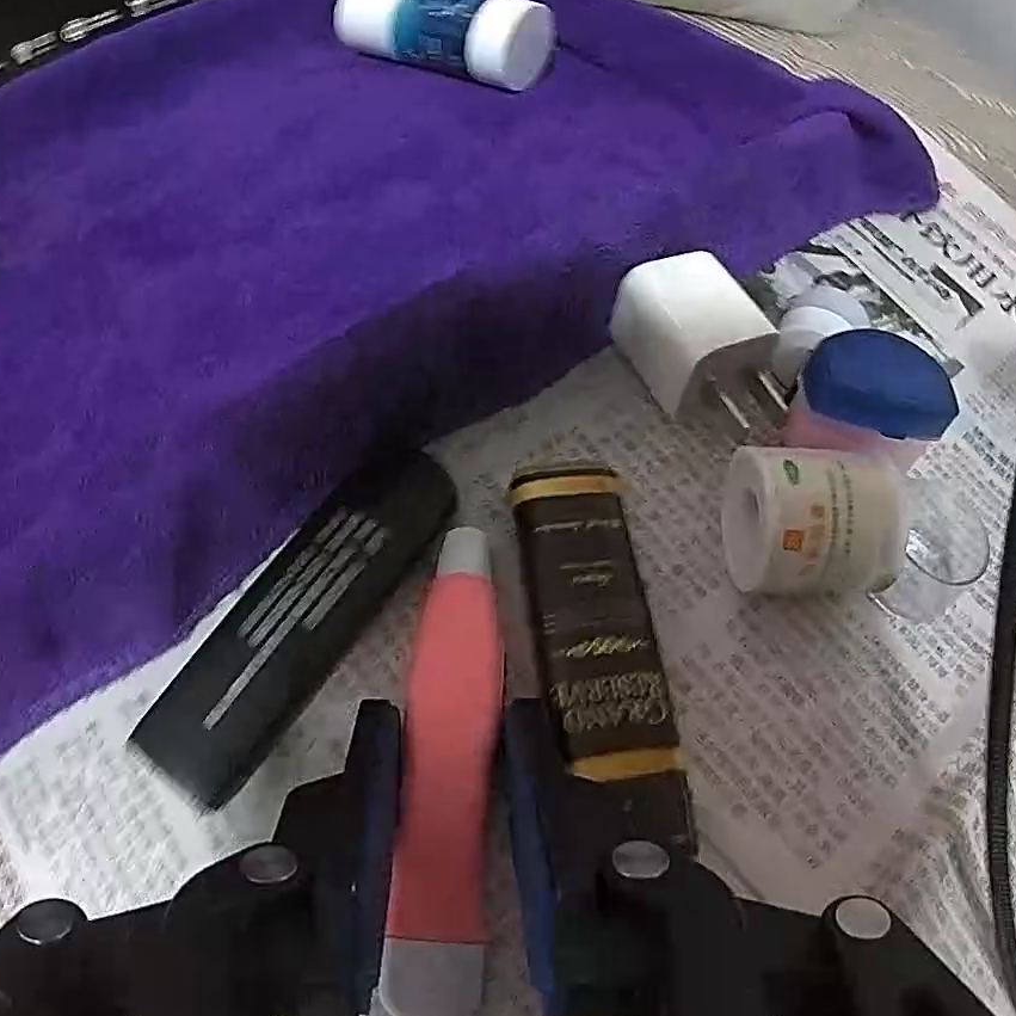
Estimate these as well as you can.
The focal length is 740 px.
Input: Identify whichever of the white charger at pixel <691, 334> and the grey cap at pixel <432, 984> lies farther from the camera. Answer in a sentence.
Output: As for the white charger at pixel <691, 334> and the grey cap at pixel <432, 984>, the farther away is the white charger.
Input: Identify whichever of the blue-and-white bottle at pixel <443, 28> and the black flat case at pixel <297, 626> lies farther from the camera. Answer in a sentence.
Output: As for the blue-and-white bottle at pixel <443, 28> and the black flat case at pixel <297, 626>, the farther away is the blue-and-white bottle.
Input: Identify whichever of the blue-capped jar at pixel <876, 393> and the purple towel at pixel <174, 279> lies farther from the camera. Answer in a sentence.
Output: As for the blue-capped jar at pixel <876, 393> and the purple towel at pixel <174, 279>, the farther away is the purple towel.
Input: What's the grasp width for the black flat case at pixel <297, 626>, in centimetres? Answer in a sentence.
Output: The physical width of the black flat case at pixel <297, 626> comes out to 2.2 centimetres.
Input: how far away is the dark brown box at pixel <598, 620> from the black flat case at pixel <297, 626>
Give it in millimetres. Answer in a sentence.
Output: Measured in 3D, the distance from the black flat case at pixel <297, 626> to the dark brown box at pixel <598, 620> is 53 millimetres.
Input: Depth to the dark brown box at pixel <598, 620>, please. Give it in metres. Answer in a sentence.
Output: The estimated depth of the dark brown box at pixel <598, 620> from the camera is 0.128 metres.
